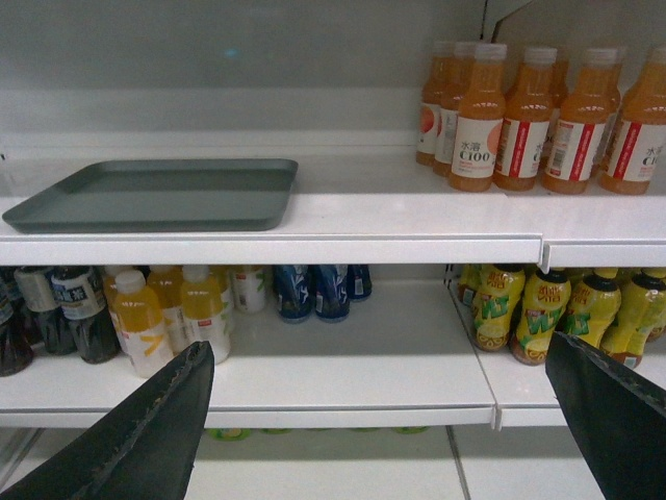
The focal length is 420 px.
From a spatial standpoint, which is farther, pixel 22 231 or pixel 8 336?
pixel 8 336

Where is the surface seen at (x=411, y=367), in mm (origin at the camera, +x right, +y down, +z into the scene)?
(122, 189, 714)

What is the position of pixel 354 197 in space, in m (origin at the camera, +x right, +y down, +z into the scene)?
(0.020, -0.086, 0.601)

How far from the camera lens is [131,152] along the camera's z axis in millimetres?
784

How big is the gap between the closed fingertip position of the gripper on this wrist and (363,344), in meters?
0.679

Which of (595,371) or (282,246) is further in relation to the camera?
(282,246)

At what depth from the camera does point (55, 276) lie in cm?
64.3

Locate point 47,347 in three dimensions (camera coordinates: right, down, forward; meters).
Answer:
(-0.514, 0.159, 0.726)

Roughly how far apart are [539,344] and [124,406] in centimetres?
72.9

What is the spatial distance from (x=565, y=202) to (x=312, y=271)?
1.423ft

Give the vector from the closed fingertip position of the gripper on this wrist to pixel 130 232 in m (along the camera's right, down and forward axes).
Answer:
(-0.260, -0.052, 0.395)

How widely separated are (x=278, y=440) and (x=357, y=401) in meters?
0.321

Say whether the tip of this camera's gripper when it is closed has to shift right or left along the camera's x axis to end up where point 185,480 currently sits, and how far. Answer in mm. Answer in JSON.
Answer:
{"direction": "left", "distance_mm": 42}

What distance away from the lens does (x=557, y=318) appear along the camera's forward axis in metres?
0.665

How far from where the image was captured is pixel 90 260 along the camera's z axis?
49.1cm

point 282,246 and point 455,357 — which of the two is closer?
point 282,246

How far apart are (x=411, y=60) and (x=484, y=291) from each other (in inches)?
16.36

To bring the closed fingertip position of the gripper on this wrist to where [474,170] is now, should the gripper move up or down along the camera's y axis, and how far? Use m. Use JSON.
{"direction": "up", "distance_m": 0.148}

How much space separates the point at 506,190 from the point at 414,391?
1.137ft

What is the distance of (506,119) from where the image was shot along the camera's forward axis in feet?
1.964

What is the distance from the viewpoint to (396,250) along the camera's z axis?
1.606 feet

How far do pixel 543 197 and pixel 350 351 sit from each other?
0.406 m

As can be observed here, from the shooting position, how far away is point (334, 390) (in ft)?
2.198

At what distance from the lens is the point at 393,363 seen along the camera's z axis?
28.52 inches

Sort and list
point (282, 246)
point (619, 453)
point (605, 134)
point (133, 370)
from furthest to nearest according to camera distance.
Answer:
1. point (133, 370)
2. point (605, 134)
3. point (282, 246)
4. point (619, 453)

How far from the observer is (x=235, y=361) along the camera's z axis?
722mm

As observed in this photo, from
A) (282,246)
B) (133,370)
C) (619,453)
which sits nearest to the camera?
(619,453)
